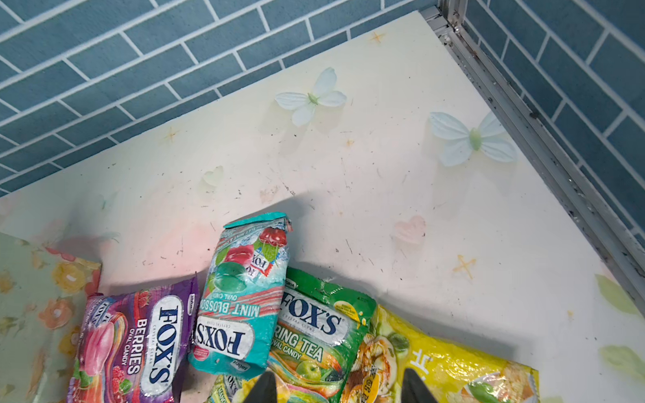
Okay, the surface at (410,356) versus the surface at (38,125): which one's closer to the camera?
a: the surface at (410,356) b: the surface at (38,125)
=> a
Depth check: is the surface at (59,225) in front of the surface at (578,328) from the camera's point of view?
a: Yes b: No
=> b
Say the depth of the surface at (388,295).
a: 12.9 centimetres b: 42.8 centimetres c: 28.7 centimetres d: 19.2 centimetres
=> c
